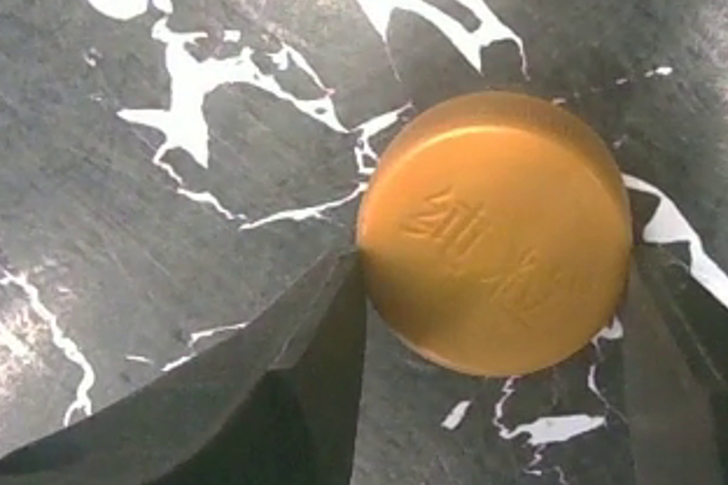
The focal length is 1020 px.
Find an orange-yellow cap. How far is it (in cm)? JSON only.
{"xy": [498, 215], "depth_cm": 13.8}
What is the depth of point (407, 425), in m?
0.163
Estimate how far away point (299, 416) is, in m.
0.090
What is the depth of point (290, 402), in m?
0.091
